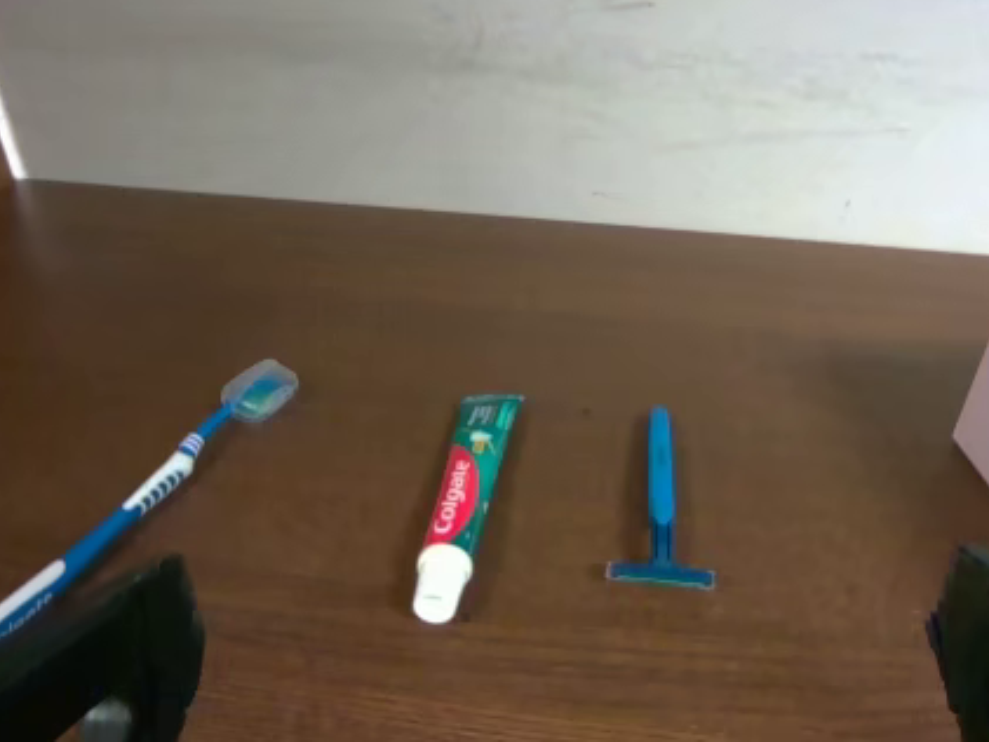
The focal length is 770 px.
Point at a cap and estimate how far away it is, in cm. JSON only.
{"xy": [445, 567], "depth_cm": 28.6}
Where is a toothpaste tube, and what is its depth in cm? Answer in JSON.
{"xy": [487, 412], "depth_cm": 38.0}
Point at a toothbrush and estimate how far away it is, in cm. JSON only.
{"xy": [261, 388], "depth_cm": 39.1}
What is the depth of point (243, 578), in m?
0.300
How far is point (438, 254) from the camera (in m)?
0.564
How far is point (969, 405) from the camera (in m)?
0.387
